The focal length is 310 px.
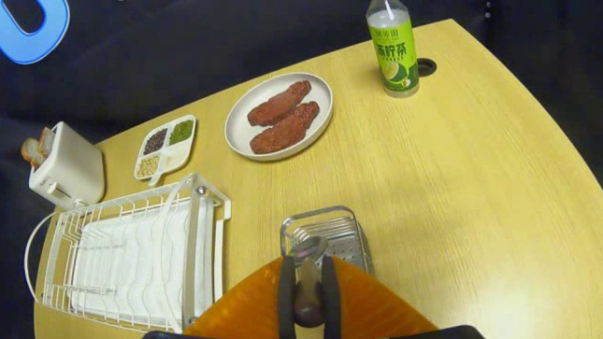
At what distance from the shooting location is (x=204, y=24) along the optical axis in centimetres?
58.5

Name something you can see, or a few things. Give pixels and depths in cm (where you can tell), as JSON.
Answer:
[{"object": "white wire dish rack", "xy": [130, 253]}, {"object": "spoon", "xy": [308, 250]}, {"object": "wooden table", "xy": [499, 202], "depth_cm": 30.6}, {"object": "white toaster", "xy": [67, 167], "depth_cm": 50.6}, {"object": "small sectioned dish", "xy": [165, 147], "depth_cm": 59.0}, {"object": "green-labelled bottle", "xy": [393, 41], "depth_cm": 37.3}]

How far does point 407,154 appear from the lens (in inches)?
15.72

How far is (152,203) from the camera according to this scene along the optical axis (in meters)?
0.502

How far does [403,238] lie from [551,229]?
180 millimetres

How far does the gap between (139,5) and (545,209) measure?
0.829 m

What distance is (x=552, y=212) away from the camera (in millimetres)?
265

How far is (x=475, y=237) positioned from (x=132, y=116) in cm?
84.0

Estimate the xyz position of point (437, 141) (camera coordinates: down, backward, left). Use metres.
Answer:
(-0.041, -0.392, -0.188)

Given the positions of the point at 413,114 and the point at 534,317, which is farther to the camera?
the point at 413,114

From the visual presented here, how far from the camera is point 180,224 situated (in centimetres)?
44.8

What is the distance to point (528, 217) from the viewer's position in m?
0.278

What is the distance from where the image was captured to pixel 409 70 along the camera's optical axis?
0.415 metres

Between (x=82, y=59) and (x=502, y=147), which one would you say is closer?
(x=502, y=147)

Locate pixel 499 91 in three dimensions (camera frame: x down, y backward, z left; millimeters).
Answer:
(-133, -394, -312)

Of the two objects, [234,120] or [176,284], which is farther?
[234,120]

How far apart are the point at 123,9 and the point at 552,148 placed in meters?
0.849

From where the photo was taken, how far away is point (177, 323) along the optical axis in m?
0.346
